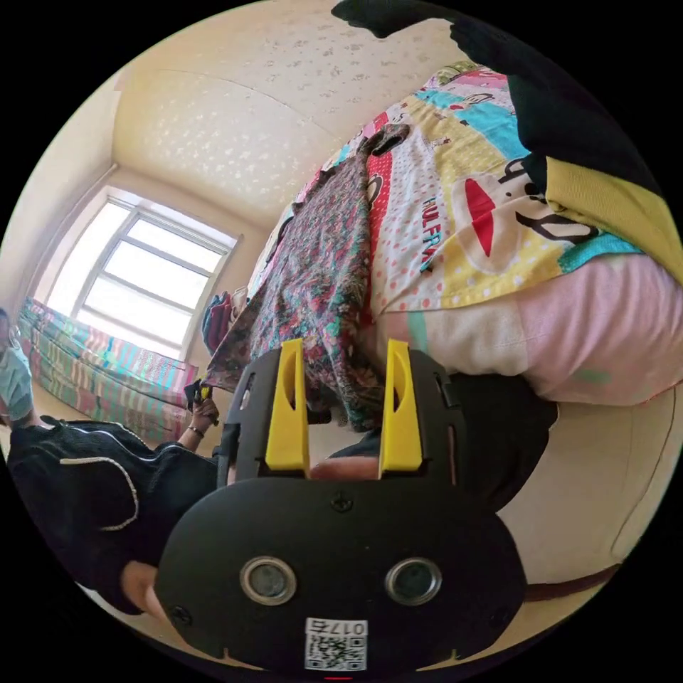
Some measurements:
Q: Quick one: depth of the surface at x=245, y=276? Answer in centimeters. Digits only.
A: 184.9
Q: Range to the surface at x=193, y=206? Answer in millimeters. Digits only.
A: 1475
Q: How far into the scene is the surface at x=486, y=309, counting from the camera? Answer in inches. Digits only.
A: 5.6
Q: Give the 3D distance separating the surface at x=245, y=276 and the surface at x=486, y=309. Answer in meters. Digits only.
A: 2.167
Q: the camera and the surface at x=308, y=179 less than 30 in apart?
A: no
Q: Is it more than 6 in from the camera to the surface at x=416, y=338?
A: yes
